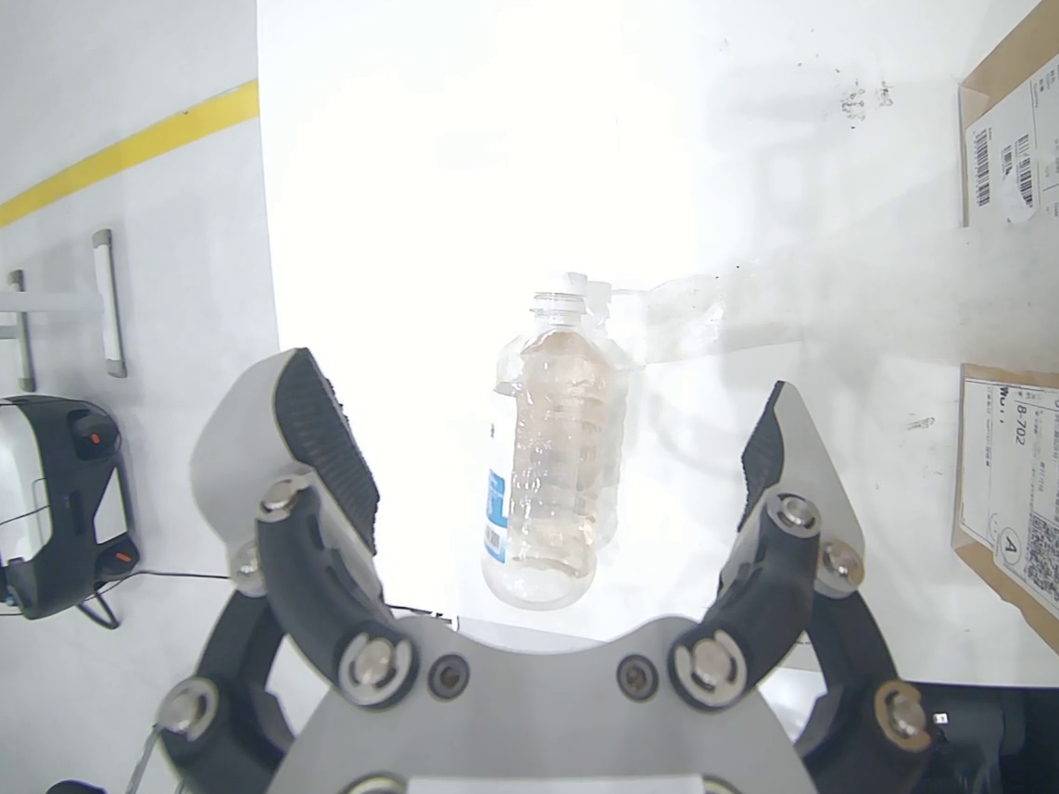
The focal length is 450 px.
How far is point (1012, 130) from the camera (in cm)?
15.5
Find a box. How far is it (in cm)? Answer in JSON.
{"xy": [1027, 524], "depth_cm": 15.4}
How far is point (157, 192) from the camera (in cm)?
127.3
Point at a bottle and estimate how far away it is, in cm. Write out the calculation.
Position in the image: (553, 375)
Endpoints: (533, 609), (561, 274)
Size in pixels = √((561 - 533)² + (609 - 274)²) = 336 px
Physical size ≈ 19.5 cm
Distance from the camera = focal length × physical size / size in pixels = 450 × 19.5 / 336 = 26.1 cm
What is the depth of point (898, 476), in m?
0.227
